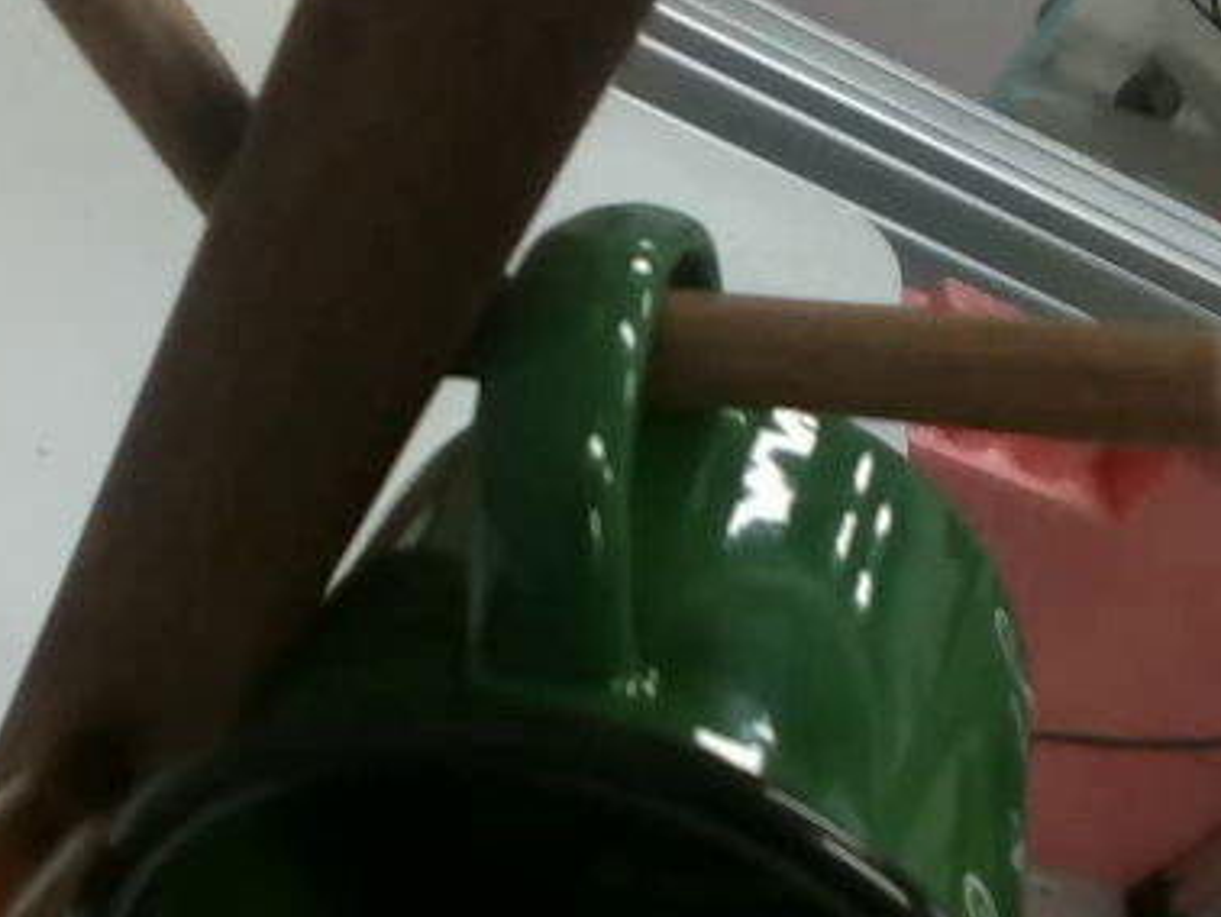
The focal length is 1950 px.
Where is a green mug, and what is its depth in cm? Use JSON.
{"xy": [654, 699], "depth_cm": 15.4}
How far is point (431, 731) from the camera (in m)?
0.154
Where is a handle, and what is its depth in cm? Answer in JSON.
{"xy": [570, 343], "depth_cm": 15.6}
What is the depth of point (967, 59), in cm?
111.0
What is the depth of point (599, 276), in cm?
16.0
